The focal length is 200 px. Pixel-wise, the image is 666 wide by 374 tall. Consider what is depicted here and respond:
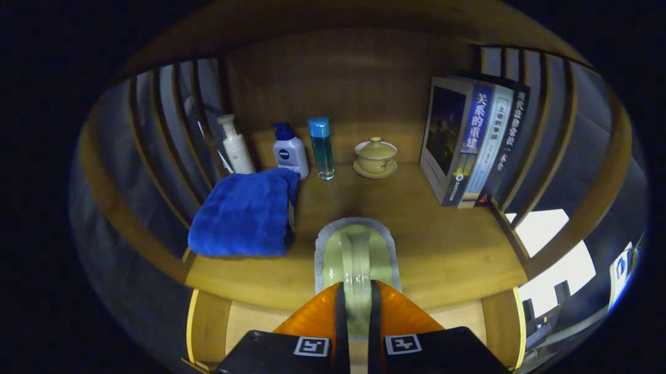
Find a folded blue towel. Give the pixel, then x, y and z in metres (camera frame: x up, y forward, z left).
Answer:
(244, 215), at (-0.042, 0.259, 0.125)

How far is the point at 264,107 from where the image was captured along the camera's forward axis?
1.258 feet

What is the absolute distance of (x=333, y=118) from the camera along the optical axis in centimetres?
39.6

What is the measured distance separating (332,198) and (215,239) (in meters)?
0.21

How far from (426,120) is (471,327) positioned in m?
0.47

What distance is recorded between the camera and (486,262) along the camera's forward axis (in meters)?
0.20

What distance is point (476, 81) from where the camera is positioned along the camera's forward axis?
0.18 m

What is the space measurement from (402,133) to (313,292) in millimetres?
383

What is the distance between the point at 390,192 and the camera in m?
0.36

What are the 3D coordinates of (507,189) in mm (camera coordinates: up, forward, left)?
(5, 237, -284)

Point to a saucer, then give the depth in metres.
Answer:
(376, 175), 0.385 metres

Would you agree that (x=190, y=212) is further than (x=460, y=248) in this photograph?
Yes

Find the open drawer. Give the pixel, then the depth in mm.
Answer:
(246, 324), 250 mm

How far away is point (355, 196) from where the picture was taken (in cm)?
36.2

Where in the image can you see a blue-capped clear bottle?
[322,149]

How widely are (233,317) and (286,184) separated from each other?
30.8 centimetres

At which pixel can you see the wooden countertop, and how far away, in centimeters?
[443,240], 24.9 centimeters

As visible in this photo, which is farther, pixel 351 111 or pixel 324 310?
pixel 351 111

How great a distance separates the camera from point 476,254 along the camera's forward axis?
0.705 feet

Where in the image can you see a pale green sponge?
(357, 255)

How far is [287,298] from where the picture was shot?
0.20 metres

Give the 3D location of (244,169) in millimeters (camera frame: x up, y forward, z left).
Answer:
(45, 394, 188)

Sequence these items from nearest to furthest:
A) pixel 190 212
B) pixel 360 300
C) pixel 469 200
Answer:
pixel 360 300 < pixel 469 200 < pixel 190 212
